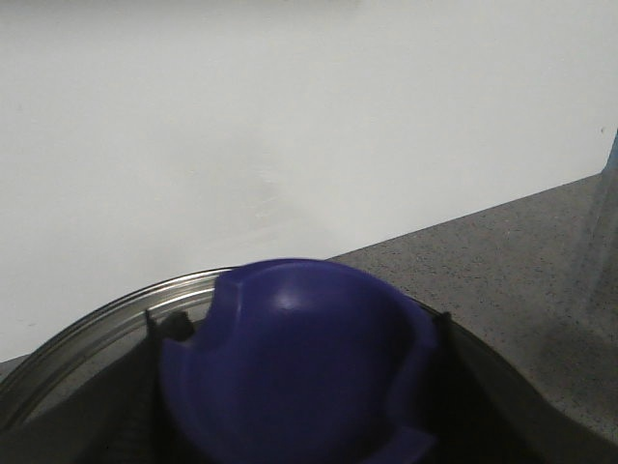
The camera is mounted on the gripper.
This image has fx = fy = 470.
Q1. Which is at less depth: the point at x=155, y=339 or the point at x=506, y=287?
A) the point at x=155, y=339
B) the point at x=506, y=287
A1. A

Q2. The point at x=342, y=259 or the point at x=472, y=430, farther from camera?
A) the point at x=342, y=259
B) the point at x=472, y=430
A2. A

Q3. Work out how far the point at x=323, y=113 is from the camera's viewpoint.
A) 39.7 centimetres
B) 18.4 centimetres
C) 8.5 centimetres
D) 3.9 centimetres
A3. A

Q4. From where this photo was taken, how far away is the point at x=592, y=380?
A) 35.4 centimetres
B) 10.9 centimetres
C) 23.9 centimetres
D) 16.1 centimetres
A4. A

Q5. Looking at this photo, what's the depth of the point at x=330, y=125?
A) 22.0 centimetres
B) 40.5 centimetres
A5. B

